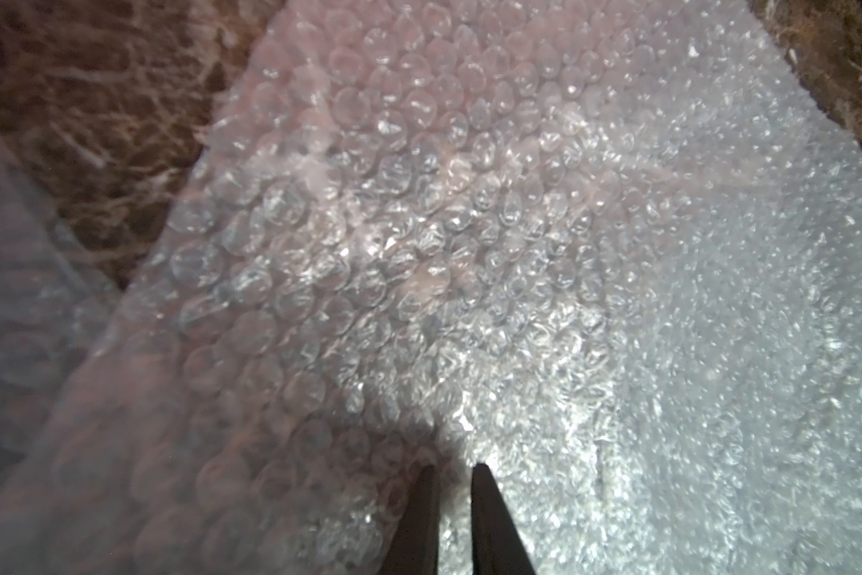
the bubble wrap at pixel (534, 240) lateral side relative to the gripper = right
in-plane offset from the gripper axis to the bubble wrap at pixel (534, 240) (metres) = 0.03 right / 0.05 up
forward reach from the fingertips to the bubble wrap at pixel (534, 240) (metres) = 0.05
